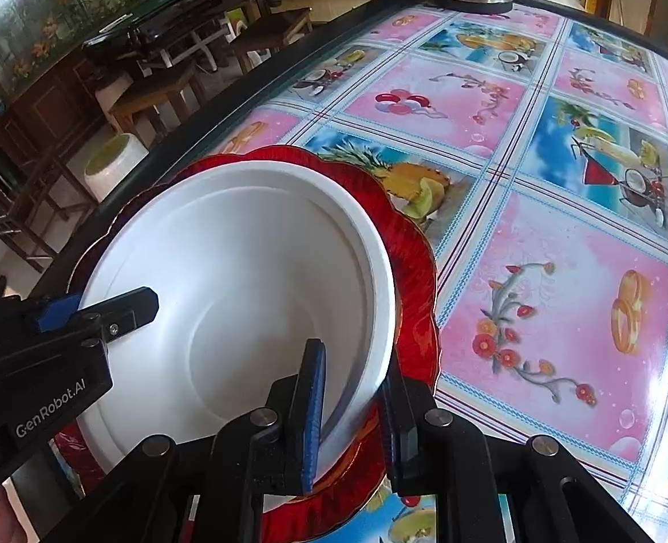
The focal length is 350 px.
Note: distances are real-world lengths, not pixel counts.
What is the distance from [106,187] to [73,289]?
1201 millimetres

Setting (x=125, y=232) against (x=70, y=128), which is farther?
(x=70, y=128)

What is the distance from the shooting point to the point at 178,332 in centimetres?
17.1

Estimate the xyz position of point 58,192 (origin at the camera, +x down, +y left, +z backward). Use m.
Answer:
(-0.485, 1.739, -1.680)

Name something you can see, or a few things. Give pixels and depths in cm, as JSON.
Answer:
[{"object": "red scalloped plate", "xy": [414, 260], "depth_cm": 13.3}, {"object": "big white foam bowl", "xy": [237, 294], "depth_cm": 18.1}]

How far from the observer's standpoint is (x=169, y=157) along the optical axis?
11.12 inches

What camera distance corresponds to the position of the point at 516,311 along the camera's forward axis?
0.521 ft

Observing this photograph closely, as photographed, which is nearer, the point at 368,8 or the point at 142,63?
the point at 368,8

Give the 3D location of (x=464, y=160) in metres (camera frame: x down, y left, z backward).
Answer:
(-0.075, -0.087, -0.217)

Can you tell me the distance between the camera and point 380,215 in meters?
0.15

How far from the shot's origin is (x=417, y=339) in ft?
0.39

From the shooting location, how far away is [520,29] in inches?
12.84

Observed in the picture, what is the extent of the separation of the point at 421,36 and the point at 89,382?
0.43 meters

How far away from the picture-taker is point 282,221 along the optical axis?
158 mm

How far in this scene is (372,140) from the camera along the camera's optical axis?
243 mm

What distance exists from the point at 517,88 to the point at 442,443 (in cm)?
30.6

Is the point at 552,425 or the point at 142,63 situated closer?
the point at 552,425

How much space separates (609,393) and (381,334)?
127 millimetres
